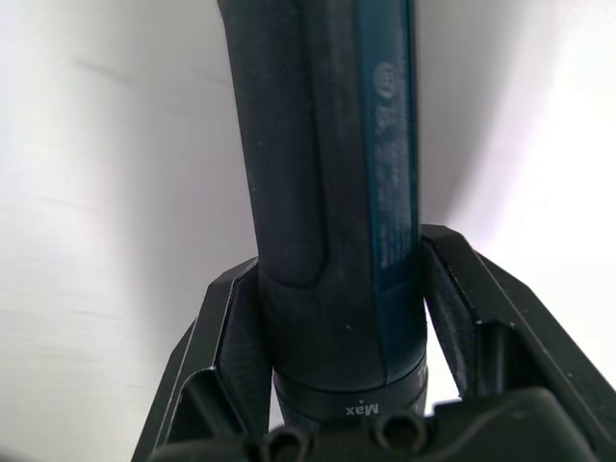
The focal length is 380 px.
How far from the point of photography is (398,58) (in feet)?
0.20

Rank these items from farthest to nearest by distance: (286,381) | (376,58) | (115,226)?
(115,226), (286,381), (376,58)

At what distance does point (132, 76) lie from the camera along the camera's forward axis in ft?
0.33

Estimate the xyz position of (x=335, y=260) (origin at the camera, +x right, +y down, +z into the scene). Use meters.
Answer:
(0.005, 0.006, 0.070)

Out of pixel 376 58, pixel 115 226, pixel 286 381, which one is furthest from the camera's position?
pixel 115 226

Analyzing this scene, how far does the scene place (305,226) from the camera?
69 millimetres

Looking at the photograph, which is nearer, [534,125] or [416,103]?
[416,103]

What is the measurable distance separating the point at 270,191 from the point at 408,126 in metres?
0.03

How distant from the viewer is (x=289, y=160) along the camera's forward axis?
0.219ft

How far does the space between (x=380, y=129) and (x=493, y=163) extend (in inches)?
2.46

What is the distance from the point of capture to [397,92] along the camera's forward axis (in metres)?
0.06

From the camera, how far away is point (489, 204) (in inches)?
4.53

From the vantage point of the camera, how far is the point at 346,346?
76 mm

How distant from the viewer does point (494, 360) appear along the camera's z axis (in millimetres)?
62

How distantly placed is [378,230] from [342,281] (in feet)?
0.04

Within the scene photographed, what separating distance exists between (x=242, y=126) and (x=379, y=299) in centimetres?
4.2

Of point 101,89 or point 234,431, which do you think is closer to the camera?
point 234,431

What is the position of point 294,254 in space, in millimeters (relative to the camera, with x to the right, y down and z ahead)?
(-3, 5, 72)

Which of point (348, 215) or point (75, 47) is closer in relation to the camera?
point (348, 215)

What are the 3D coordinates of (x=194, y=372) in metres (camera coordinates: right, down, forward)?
(-0.019, 0.024, 0.061)

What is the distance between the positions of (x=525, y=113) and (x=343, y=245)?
73 millimetres

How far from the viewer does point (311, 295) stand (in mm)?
74

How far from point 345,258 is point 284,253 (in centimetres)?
1.2
